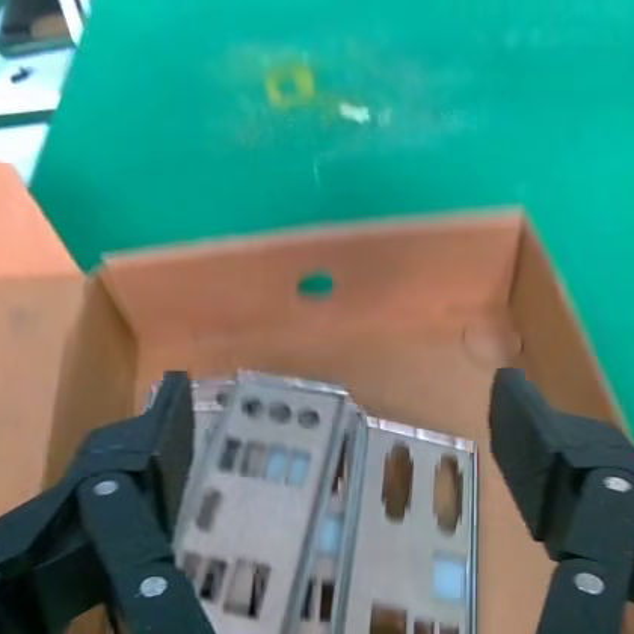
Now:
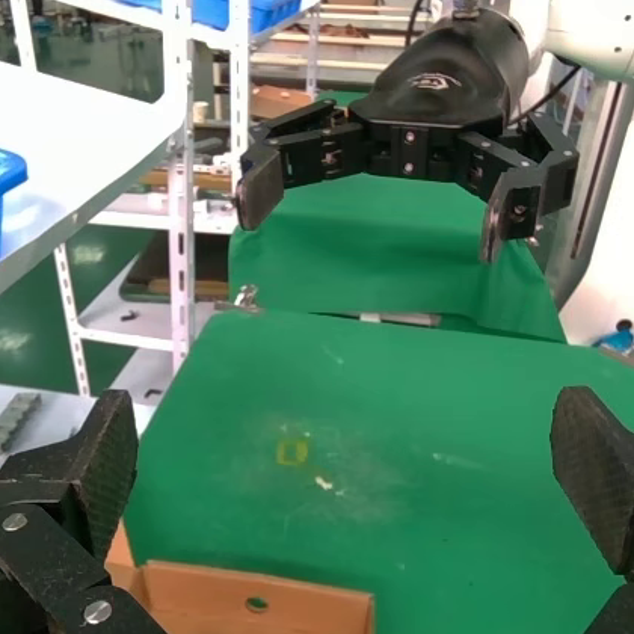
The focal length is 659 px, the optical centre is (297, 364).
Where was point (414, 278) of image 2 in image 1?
out of view
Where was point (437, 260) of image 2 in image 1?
out of view
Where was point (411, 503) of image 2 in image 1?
[500, 103]
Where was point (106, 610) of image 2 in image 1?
on the gripper
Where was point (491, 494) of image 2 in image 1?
[616, 63]
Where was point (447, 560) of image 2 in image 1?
[588, 162]
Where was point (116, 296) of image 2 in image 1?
out of view
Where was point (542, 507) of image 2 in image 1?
out of view
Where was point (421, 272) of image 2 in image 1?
out of view
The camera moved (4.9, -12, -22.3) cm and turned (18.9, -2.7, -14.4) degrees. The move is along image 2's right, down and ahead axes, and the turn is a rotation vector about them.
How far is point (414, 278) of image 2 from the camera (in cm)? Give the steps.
Same point in image 1: out of view, so can't triangulate
Estimated depth ≈ 132.0 cm
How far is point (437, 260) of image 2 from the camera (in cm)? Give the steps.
Same point in image 1: out of view, so can't triangulate
Estimated depth ≈ 129.6 cm
